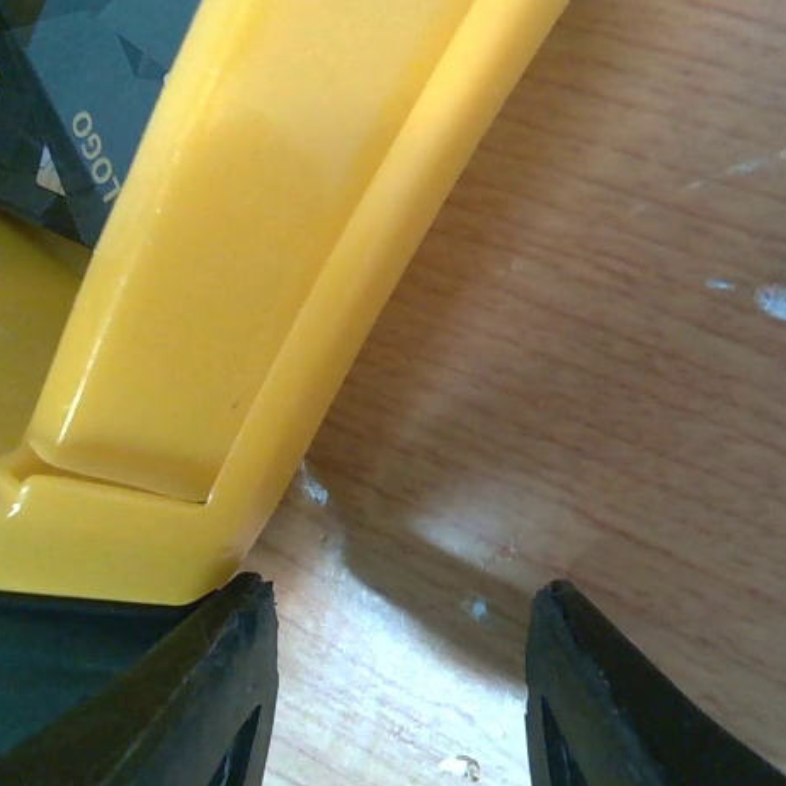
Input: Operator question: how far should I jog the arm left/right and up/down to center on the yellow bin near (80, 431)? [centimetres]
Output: 3.2 centimeters left; 3.9 centimeters up
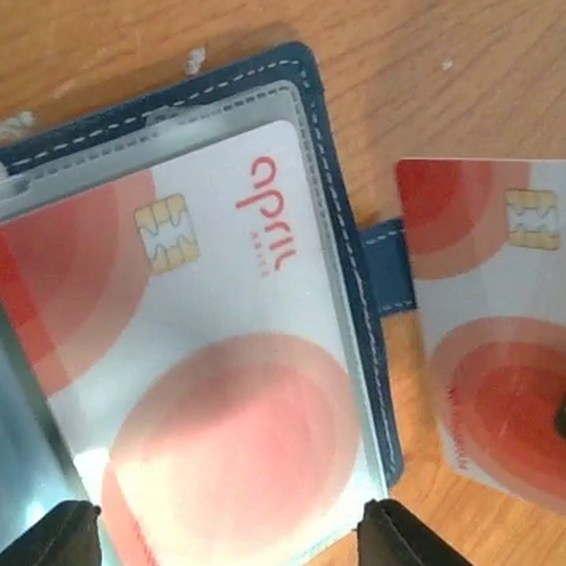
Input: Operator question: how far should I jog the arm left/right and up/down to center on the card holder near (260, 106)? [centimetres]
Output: 0.5 centimeters right; 5.9 centimeters up
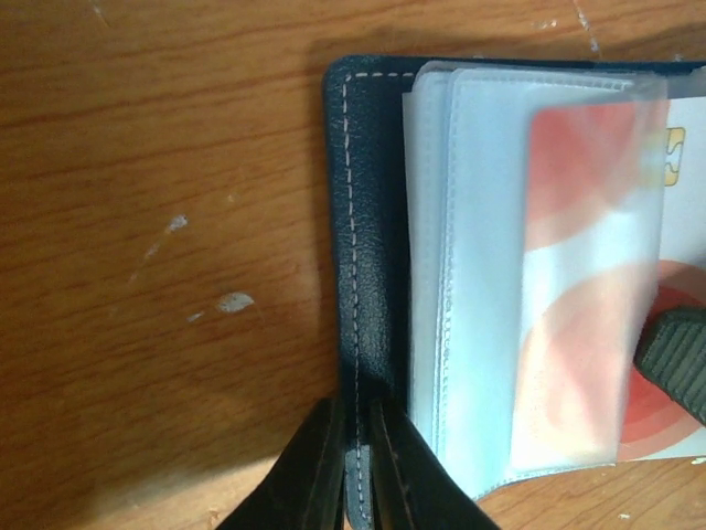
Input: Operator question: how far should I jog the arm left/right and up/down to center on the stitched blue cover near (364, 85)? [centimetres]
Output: 0.1 centimeters right; 6.8 centimeters up
